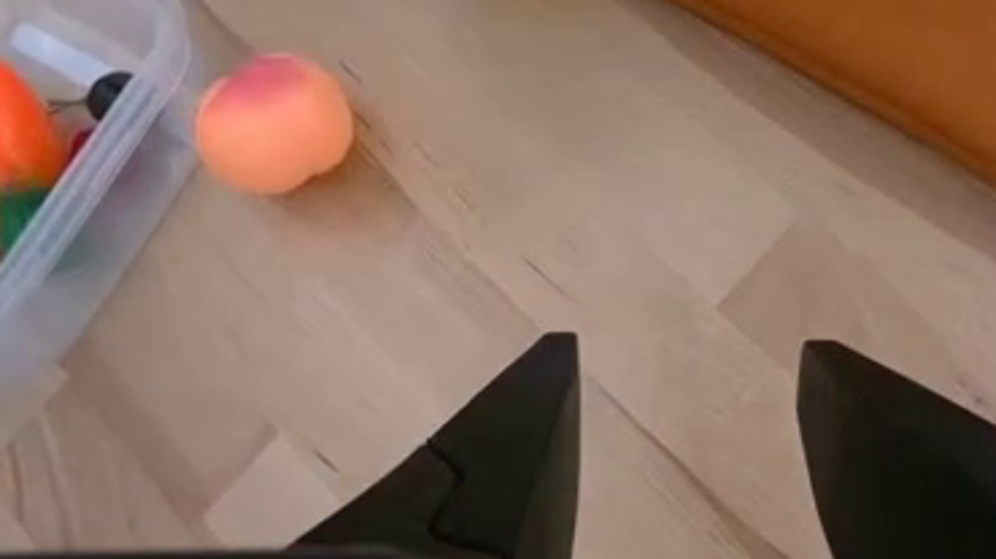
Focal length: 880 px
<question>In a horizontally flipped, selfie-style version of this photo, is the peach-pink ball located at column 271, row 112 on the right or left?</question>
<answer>Right.</answer>
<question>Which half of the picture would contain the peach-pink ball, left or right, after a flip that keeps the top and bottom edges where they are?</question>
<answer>Right.</answer>
